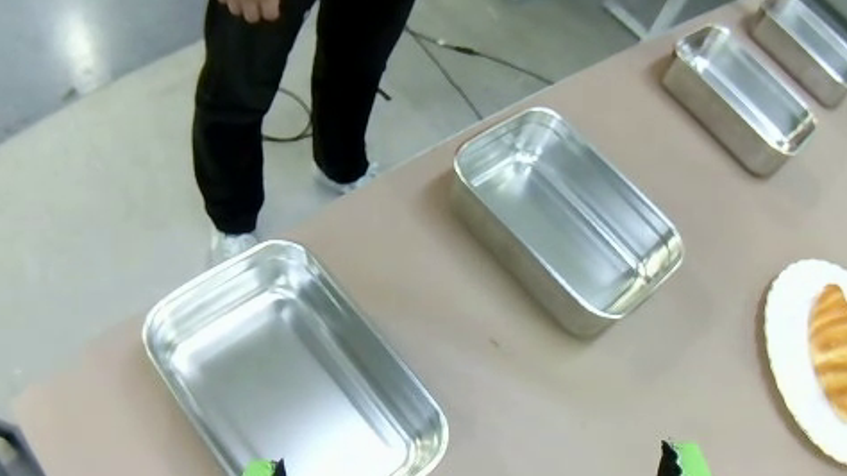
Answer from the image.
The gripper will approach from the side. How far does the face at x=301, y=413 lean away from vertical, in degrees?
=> 89
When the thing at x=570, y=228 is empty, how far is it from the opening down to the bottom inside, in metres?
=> 0.05
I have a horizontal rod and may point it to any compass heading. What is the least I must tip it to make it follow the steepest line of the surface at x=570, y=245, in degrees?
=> 0
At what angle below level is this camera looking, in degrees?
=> 56
